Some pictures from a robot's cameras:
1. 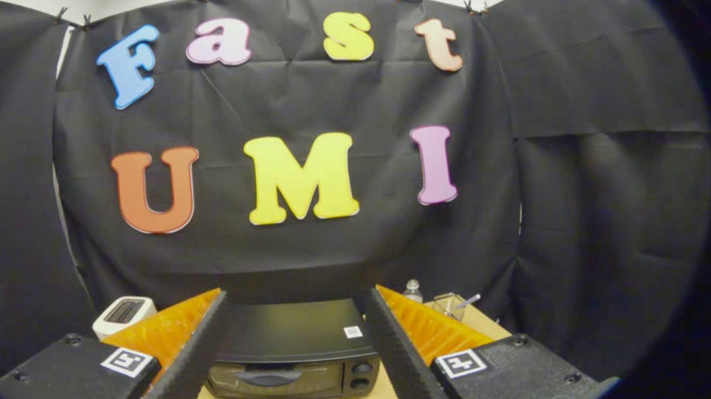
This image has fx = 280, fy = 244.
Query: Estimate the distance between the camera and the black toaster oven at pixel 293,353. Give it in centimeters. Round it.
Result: Relative to the camera, the black toaster oven at pixel 293,353 sits at a depth of 42 centimeters.
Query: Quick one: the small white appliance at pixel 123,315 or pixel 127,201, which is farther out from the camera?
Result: Depth comparison of pixel 127,201 and the small white appliance at pixel 123,315: the farther is pixel 127,201.
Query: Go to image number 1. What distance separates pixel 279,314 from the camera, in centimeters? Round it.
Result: The estimated depth of pixel 279,314 from the camera is 56 centimeters.
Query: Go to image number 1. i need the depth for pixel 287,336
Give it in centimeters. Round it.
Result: The distance from the camera to pixel 287,336 is 47 centimeters.
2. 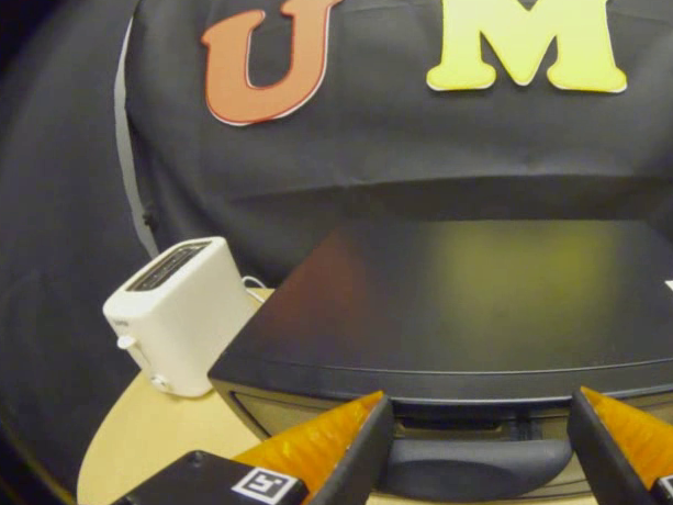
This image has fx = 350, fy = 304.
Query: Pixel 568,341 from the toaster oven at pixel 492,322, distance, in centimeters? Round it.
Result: The direct distance between pixel 568,341 and the toaster oven at pixel 492,322 works out to 4 centimeters.
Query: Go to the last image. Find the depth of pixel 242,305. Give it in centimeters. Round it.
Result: The z-distance from the camera to pixel 242,305 is 52 centimeters.
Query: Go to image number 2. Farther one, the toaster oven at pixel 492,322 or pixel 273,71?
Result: Seen from the camera, of the toaster oven at pixel 492,322 and pixel 273,71 the further one is pixel 273,71.
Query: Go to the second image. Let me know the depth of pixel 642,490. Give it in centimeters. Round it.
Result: The camera depth at pixel 642,490 is 4 centimeters.
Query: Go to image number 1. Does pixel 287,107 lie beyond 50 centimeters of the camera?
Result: Yes.
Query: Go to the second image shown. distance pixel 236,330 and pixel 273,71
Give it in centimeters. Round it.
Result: A string stretched from pixel 236,330 to pixel 273,71 would measure 53 centimeters.
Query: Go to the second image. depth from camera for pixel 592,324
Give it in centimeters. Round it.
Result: Measured from the camera, pixel 592,324 is 14 centimeters away.
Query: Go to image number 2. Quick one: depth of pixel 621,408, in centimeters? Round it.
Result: The z-distance from the camera to pixel 621,408 is 9 centimeters.
